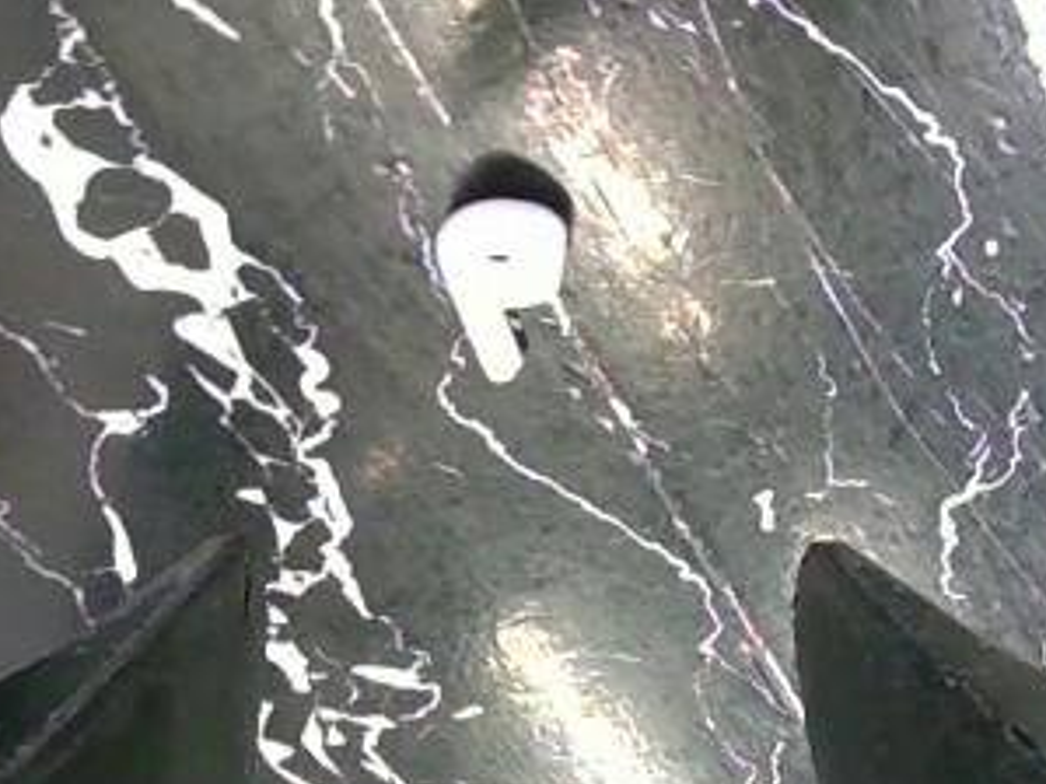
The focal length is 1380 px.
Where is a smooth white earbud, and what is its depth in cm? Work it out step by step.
Pixel: (498, 250)
Edge pixels: (449, 292), (557, 292)
Span in pixels = 557 - 449 = 108 px
Physical span ≈ 1.5 cm
Depth = focal length * physical span / span in pixels = 1380 * 1.5 / 108 = 19.2 cm
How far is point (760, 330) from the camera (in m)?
0.20
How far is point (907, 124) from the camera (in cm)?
17.9
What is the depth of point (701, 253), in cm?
19.6
